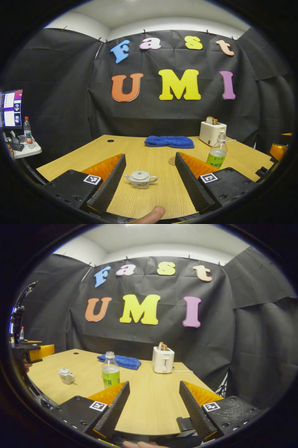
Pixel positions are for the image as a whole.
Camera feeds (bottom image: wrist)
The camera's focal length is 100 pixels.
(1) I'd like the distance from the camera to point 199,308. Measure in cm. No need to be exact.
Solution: Approx. 75 centimetres.
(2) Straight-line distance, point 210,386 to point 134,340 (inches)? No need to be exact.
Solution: Approx. 34 inches.
